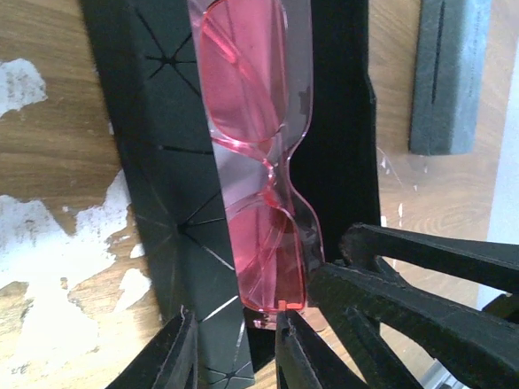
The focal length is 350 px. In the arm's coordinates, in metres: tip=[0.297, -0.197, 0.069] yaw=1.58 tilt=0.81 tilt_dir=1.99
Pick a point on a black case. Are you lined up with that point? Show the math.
Black case: at (138, 31)
Going straight down, the gripper lands at: (133, 280)
Offset right in the image ≈ -0.009 m
Offset up in the image ≈ 0.083 m
Image right, in the arm's axes = (cos(yaw), sin(yaw)) = (cos(1.58), sin(1.58)) = (-0.009, 1.000)
Image up, in the arm's axes = (-sin(yaw), cos(yaw)) = (-1.000, -0.009)
Move = offset right × image right + offset up × image up = -0.009 × (-0.009, 1.000) + 0.083 × (-1.000, -0.009) = (-0.083, -0.010) m
New position = tip + move = (0.297, -0.197) + (-0.083, -0.010) = (0.214, -0.207) m
Length of the move = √((-0.083)² + (-0.010)²) = 0.084 m
Lined up (within 0.02 m)? 0.084 ≥ 0.02, so no
